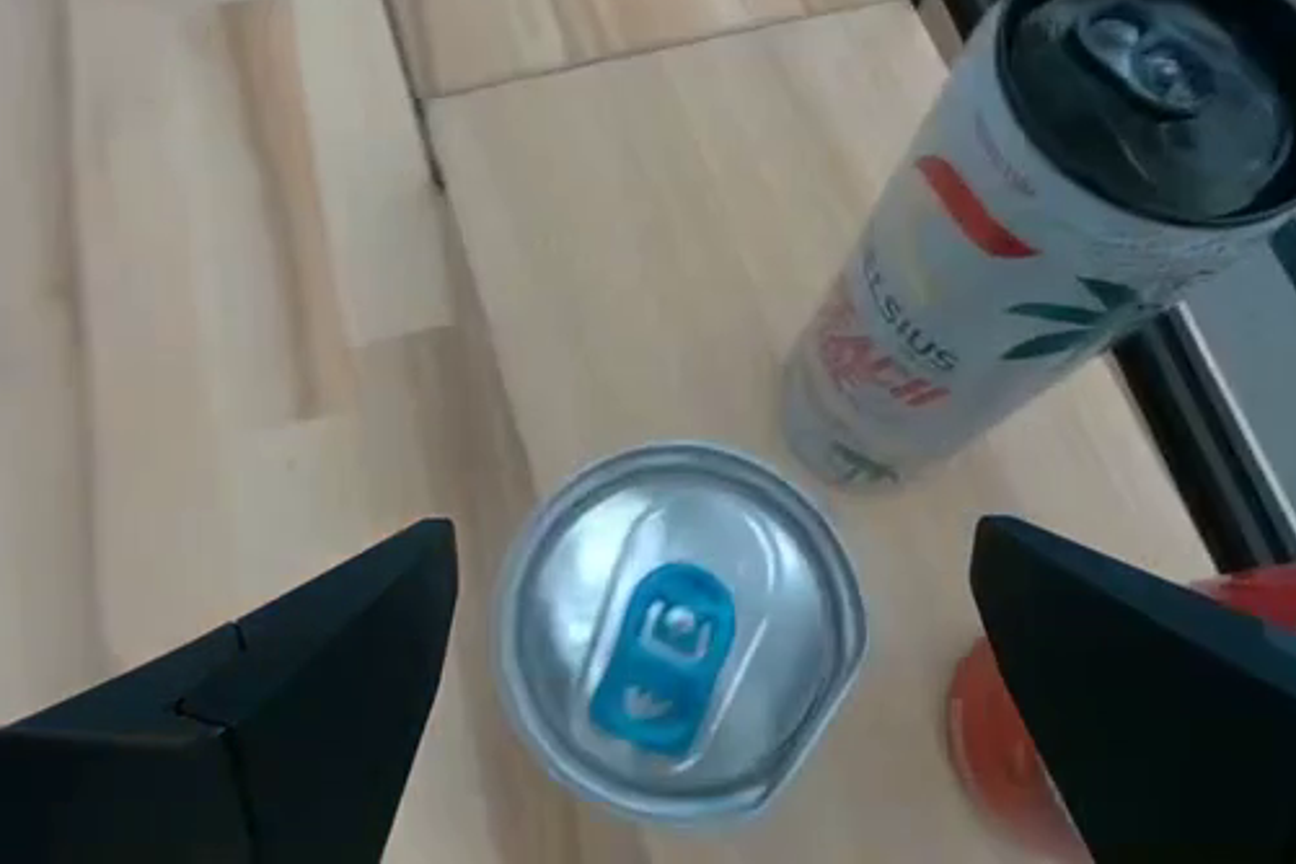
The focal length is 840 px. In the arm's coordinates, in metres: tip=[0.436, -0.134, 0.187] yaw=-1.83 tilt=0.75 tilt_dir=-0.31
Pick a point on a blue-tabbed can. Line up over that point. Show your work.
Blue-tabbed can: at (679, 637)
Spot straight below the gripper: (717, 564)
Gap right in the image ≈ -0.005 m
Gap up in the image ≈ -0.011 m
Image right, in the arm's axes = (cos(yaw), sin(yaw)) = (cos(-1.83), sin(-1.83)) = (-0.256, -0.967)
Image up, in the arm's axes = (-sin(yaw), cos(yaw)) = (0.967, -0.256)
Move = gap right × image right + gap up × image up = -0.005 × (-0.256, -0.967) + (-0.011) × (0.967, -0.256) = (-0.009, 0.008) m
Goal = tip + move = (0.436, -0.134) + (-0.009, 0.008) = (0.427, -0.126) m
Distance to move = √((-0.009)² + 0.008²) = 0.012 m
Lined up before moving (within 0.02 m)? 0.012 < 0.02, so yes
